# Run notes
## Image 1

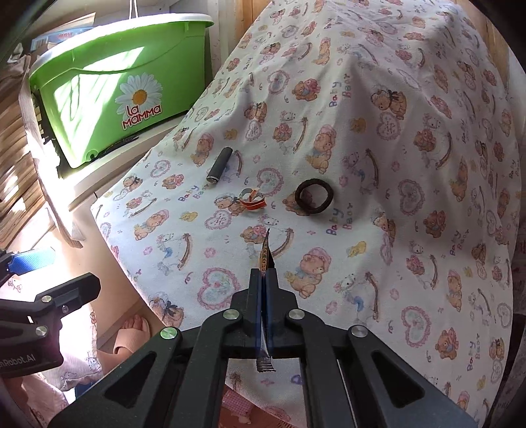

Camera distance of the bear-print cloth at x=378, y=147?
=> approx. 16.8 cm
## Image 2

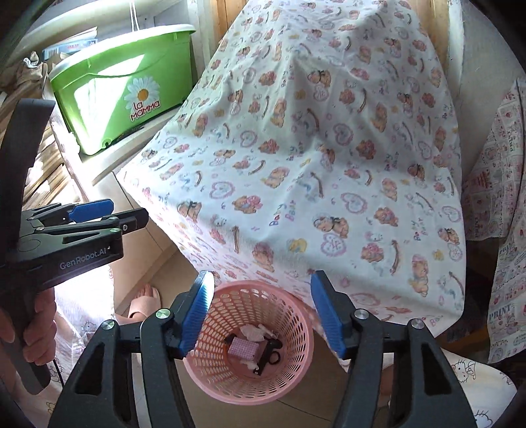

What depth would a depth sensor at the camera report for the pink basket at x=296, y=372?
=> approx. 27.8 cm
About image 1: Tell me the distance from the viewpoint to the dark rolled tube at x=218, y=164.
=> approx. 23.8 cm
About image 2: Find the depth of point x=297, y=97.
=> approx. 26.7 cm
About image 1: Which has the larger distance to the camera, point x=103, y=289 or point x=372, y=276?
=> point x=103, y=289
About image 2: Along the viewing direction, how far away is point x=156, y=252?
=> approx. 60.6 cm
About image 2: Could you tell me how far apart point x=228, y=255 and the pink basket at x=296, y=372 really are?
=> approx. 24.3 cm
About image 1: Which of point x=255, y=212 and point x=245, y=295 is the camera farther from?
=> point x=255, y=212
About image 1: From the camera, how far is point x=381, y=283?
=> approx. 13.7 cm
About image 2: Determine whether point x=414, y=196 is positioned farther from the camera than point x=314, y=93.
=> no
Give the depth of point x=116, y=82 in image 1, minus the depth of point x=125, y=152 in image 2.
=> -14.1 cm
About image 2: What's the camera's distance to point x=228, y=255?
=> approx. 25.9 cm
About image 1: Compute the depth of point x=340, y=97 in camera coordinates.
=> approx. 16.0 cm
